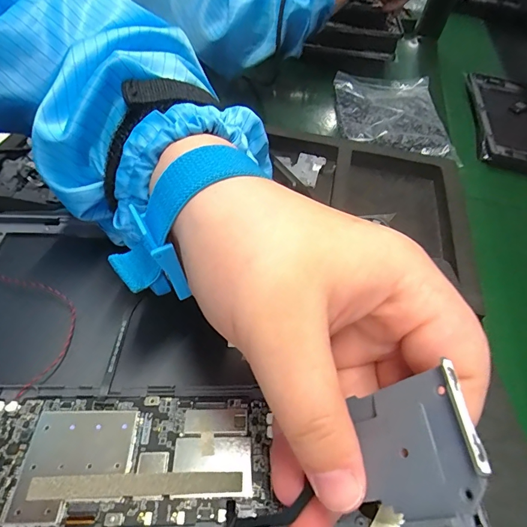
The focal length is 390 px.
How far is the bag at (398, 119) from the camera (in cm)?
54.6
